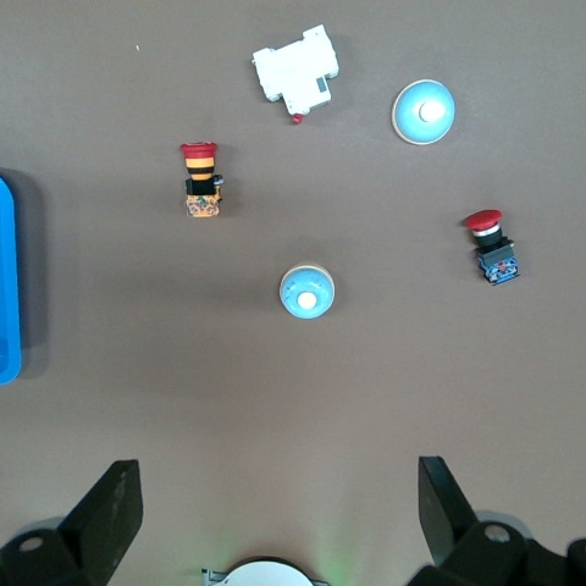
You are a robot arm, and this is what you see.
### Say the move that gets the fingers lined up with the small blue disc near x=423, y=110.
Right 12.3 centimeters / up 20.3 centimeters.

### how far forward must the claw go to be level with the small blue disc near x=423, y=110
About 31.7 centimeters.

